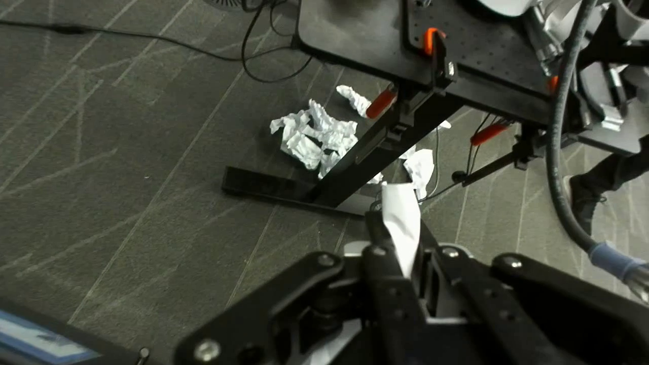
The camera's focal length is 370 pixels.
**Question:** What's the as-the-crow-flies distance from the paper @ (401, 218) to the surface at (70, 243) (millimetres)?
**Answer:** Somewhere around 1014 millimetres.

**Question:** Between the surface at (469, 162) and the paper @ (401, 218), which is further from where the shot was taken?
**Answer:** Probably the surface at (469, 162).

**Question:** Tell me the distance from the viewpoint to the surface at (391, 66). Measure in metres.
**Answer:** I'd say 0.475 metres.

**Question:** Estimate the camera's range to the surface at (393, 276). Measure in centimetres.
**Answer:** The surface at (393, 276) sits about 10.7 centimetres away.

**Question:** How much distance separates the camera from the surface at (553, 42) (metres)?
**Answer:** That's 0.558 metres.

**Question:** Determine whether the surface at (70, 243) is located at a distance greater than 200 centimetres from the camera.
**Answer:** No.

